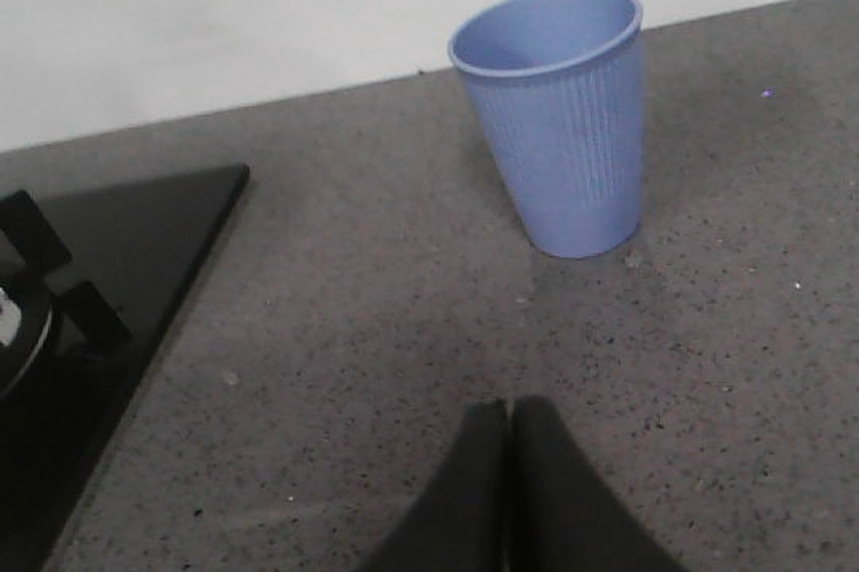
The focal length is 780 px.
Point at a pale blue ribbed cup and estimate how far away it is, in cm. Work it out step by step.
Location: (567, 29)
Edge pixels: (481, 121), (641, 121)
Apparent span = 641 − 481 = 160 px
Physical span ≈ 6.8 cm
Distance from the camera = focal length × physical span ÷ apparent span = 780 × 6.8 ÷ 160 = 33.1 cm
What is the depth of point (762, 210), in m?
0.367
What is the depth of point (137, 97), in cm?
59.1
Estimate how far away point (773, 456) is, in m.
0.266
